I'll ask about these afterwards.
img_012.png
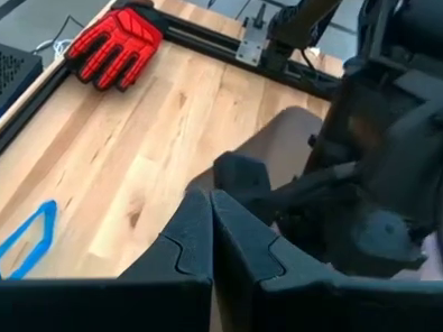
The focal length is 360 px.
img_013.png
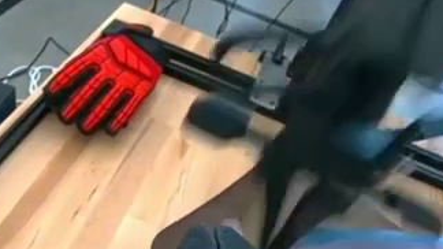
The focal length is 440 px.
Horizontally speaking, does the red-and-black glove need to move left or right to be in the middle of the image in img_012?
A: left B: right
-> B
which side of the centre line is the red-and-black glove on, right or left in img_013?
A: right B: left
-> B
